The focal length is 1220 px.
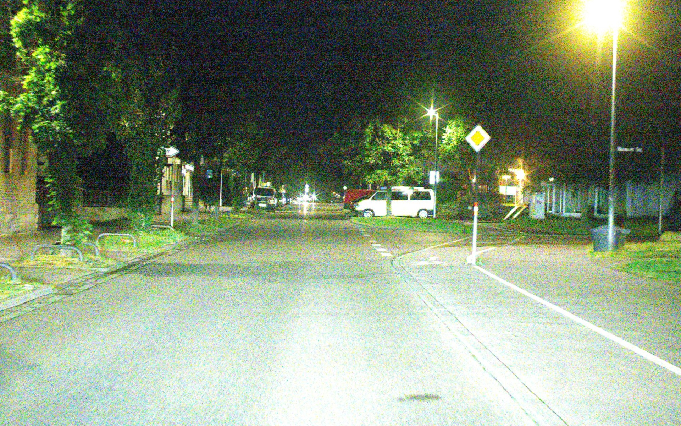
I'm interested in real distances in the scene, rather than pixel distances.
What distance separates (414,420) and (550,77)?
43.6 meters

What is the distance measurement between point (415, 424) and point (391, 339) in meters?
4.83

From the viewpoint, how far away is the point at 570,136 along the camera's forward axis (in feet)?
182

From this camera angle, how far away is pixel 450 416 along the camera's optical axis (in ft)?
27.9

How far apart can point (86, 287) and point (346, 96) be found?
51506mm

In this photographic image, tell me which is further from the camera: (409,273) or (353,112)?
(353,112)

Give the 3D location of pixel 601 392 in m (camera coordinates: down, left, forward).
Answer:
(1.39, -2.00, 9.26)

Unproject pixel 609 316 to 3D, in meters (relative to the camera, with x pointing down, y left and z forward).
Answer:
(1.35, -3.42, 15.31)

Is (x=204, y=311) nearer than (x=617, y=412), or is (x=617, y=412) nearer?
(x=617, y=412)

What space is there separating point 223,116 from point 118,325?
3399cm

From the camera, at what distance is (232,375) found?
1027 centimetres

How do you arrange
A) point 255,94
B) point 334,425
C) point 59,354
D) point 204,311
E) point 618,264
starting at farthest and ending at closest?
point 255,94, point 618,264, point 204,311, point 59,354, point 334,425

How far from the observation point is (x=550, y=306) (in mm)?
16520

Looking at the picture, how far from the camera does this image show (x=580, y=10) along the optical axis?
54.5 metres

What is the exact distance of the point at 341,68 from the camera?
7220 centimetres

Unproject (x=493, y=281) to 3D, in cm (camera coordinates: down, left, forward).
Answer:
(125, -268, 2107)

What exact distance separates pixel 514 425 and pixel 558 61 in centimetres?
4386

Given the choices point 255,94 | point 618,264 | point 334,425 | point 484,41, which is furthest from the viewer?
point 484,41

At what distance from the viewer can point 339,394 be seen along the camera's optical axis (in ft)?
30.5

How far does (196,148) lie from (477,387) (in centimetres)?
3857

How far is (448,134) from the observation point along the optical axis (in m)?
71.6

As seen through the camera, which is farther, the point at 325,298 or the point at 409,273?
the point at 409,273

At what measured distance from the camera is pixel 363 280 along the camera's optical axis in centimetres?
2127
